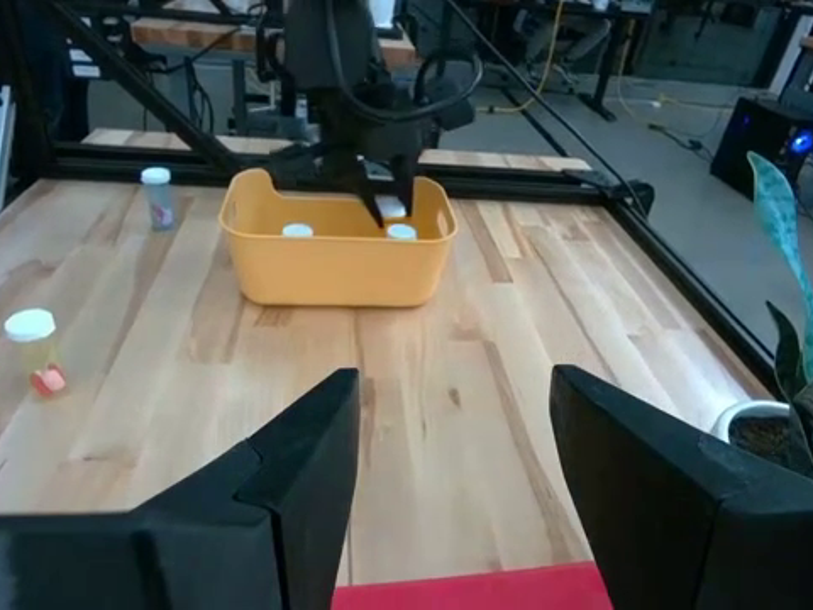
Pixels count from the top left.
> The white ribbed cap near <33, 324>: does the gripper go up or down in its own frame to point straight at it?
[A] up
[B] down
[B] down
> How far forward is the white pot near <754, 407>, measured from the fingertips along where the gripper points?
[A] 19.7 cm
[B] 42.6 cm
[A] 19.7 cm
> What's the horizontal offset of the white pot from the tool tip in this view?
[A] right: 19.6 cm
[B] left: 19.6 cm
[A] right: 19.6 cm
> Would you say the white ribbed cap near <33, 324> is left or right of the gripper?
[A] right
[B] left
[B] left
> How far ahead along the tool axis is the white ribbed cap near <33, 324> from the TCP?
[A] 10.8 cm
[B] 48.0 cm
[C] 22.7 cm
[C] 22.7 cm
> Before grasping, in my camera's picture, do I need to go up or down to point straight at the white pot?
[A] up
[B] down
[B] down
